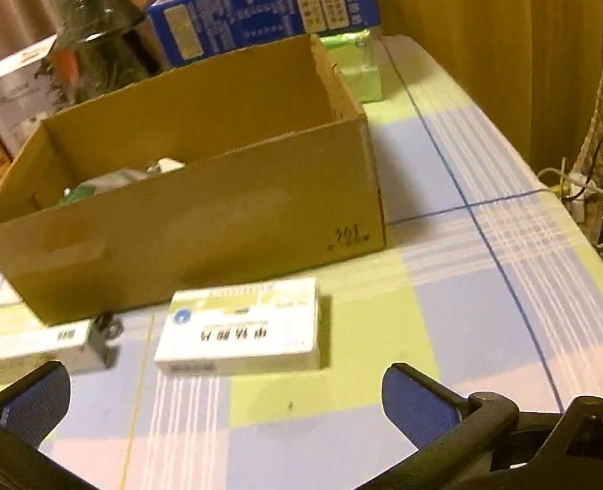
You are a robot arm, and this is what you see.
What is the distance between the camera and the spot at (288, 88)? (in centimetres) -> 50.7 cm
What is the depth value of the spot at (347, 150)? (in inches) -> 13.1 in
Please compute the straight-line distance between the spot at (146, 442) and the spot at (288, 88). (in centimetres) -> 38.4 cm
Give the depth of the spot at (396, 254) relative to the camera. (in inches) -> 15.7 in
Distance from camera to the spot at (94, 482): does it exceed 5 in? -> yes
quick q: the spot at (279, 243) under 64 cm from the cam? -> yes
